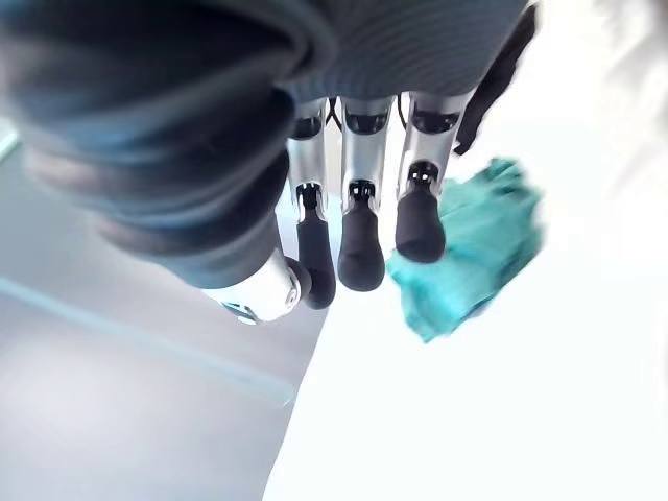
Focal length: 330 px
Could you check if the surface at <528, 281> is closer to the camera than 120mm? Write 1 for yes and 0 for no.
0

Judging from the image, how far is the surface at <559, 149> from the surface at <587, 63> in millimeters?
~125mm

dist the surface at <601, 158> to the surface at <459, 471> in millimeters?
~298mm

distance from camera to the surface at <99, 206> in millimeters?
~82mm

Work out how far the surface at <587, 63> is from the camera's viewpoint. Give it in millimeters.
~376mm

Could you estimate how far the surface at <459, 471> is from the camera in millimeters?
~279mm

